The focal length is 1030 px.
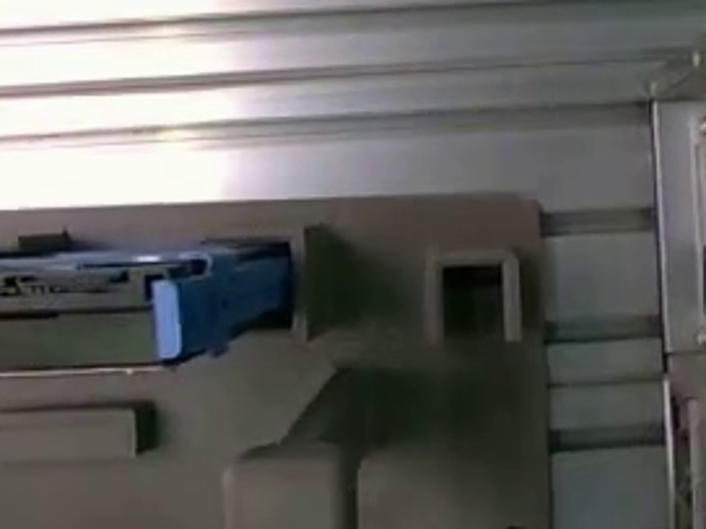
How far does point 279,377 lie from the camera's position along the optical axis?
381mm

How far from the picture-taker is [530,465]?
1.228 feet

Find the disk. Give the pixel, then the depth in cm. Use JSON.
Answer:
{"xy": [6, 299], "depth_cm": 23.7}

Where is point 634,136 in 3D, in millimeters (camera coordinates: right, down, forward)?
(104, -47, 368)

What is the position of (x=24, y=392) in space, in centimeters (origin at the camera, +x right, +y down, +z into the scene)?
(-11.5, 4.5, 39.0)

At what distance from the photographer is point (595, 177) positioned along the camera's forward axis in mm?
371

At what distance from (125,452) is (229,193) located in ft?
0.32

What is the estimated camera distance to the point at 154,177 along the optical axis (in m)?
0.39

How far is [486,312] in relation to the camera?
1.174 feet

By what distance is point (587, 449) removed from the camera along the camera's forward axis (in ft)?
1.24

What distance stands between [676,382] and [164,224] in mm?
191

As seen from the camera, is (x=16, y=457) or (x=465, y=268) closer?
(x=465, y=268)

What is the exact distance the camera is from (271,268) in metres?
0.32

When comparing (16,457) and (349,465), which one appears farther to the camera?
(16,457)

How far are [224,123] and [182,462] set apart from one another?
0.12 metres

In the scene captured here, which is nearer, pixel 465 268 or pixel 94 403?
pixel 465 268

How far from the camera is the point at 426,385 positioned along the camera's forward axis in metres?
0.38

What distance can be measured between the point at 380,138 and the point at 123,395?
13.0cm
